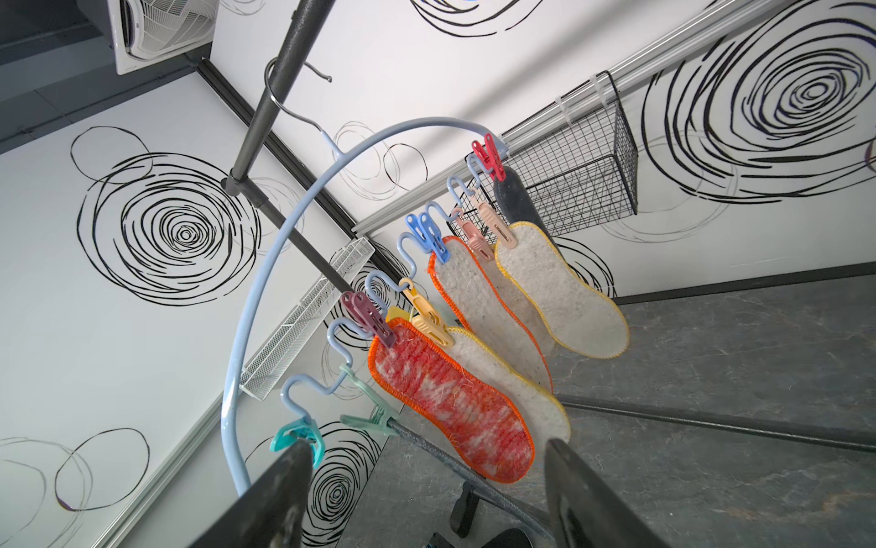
- Relative to the gripper, is the red orange-edged insole near (476, 415) on the left? (yes/no)
- no
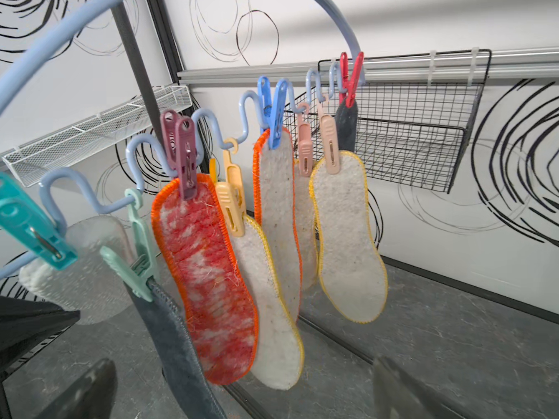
- Relative to the gripper, is the red orange-edged insole near (190, 233) on the left? (yes/no)
- yes
